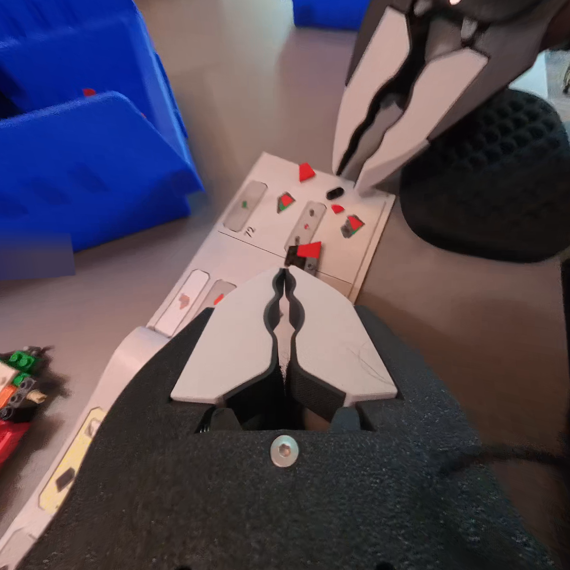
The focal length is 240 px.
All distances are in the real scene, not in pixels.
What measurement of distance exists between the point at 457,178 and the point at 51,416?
33.0cm

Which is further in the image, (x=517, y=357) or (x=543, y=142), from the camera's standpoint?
(x=543, y=142)

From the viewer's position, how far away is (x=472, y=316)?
16.5 cm

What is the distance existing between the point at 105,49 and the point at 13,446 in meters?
0.333

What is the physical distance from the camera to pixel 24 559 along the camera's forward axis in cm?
4.1

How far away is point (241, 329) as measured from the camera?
0.281 ft

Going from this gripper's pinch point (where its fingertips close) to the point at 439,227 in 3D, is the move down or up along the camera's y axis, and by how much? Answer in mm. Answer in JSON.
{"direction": "up", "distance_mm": 34}

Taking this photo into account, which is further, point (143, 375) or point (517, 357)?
point (517, 357)

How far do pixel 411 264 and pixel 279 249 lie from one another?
0.334ft

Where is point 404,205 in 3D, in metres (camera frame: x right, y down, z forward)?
(0.097, -0.065, 0.195)

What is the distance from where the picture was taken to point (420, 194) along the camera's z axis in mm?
186

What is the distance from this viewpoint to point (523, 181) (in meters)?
0.182

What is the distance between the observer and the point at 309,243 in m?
0.183

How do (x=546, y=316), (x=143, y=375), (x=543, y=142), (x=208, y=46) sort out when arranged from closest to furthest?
(x=143, y=375), (x=546, y=316), (x=543, y=142), (x=208, y=46)

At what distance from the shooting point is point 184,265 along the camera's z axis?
188mm

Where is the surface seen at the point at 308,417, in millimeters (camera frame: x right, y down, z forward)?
(14, 81, 146)

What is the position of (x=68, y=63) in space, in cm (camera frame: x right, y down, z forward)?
(-20.7, -21.2, 22.9)

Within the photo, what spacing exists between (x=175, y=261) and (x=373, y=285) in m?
0.155

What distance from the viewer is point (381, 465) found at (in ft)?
0.156

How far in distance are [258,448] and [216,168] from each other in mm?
234

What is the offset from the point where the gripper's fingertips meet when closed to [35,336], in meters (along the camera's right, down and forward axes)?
(-0.179, 0.046, 0.028)

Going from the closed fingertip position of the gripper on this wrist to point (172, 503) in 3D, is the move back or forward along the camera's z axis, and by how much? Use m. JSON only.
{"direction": "back", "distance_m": 0.101}

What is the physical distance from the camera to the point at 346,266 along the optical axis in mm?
182

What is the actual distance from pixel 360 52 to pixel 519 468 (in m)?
0.267

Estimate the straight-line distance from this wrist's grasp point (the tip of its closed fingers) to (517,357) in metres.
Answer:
0.161

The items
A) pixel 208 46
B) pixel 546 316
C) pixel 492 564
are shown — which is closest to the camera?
pixel 492 564

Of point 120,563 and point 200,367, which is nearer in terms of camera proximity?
point 120,563
